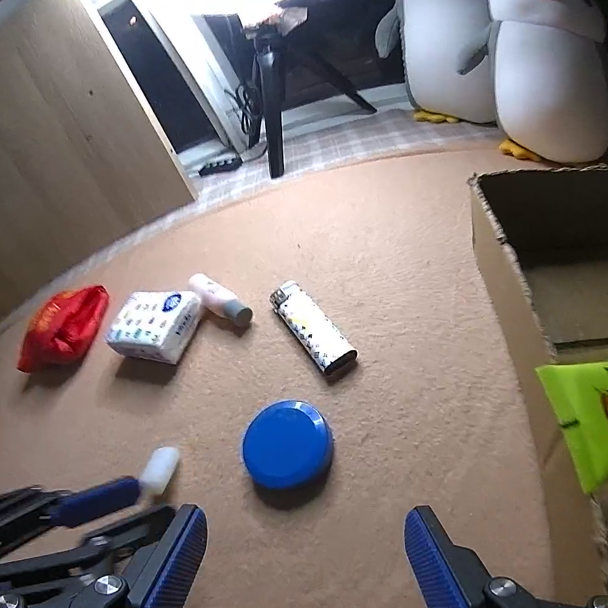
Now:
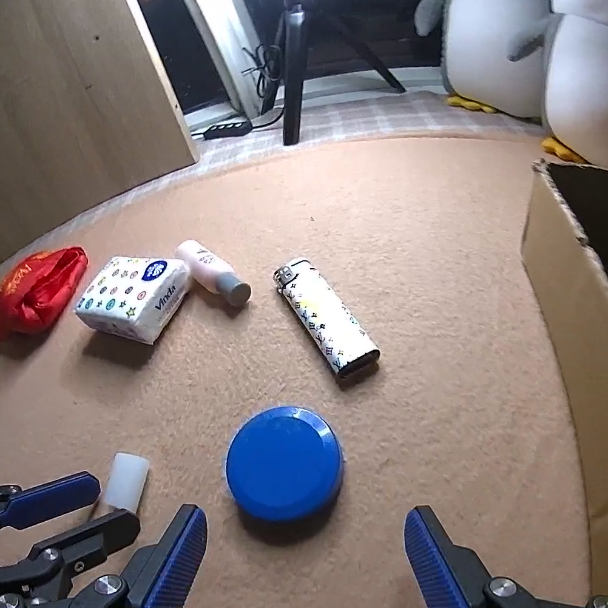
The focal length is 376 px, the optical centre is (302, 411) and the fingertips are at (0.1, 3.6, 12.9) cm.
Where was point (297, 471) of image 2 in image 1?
[297, 450]
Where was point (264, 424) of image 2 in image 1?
[269, 415]
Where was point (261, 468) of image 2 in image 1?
[270, 450]
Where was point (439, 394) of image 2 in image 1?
[406, 379]
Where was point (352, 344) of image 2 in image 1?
[334, 347]
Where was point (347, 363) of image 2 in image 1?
[331, 362]
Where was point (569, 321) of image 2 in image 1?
[506, 308]
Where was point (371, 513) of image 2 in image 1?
[356, 477]
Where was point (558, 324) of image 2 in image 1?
[502, 313]
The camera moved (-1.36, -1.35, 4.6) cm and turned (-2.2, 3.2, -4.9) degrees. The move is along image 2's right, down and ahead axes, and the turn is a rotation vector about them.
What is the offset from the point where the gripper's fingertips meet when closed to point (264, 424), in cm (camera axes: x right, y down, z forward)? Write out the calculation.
Match in image 1: (269, 415)
Lens distortion: small
Corrected for the turn = (269, 415) rotated by (2.2, -3.2, 4.9) degrees = (248, 397)
Disparity in y = 397 - 424 = -27 px
Pixels from centre = 397 - 411 = -14 px
Depth = (focal length * move down - pixels from centre * move ahead) / disparity = (376 * (-1.35) - (-14) * 4.6) / (-27) = (-507.6 - (-64.4)) / (-27) = -443.2 / (-27) = 16.4 cm
Right of the camera = (x - centre x) * depth / focal length = (264 - 302) * 16.4 / 376 = -1.7 cm
Down from the camera = (y - centre y) * depth / focal length = (424 - 411) * 16.4 / 376 = 0.6 cm
From the fingertips = (right, down, depth) - fingertips = (-1.7, 0.6, 16.4) - (0.1, 3.6, 12.9) = (-1.8, -3.0, 3.5) cm
Between the fingers? no
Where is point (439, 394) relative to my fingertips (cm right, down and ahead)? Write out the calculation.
Match in image 1: (406, 379)
Lens distortion: small
Corrected for the turn = (406, 379) rotated by (2.2, -3.2, 4.9) degrees = (387, 373)
Disparity in x = 387 - 439 = -52 px
Pixels from centre = 387 - 302 = 85 px
Depth = (focal length * move right - pixels from centre * move ahead) / disparity = (376 * (-1.36) - 85 * 4.6) / (-52) = (-511.36 - 391) / (-52) = -902.36 / (-52) = 17.4 cm
Right of the camera ≈ 6.6 cm
Down from the camera ≈ -0.8 cm
From the fingertips = (right, down, depth) - fingertips = (6.6, -0.8, 17.4) - (0.1, 3.6, 12.9) = (6.5, -4.4, 4.5) cm
Between the fingers? no
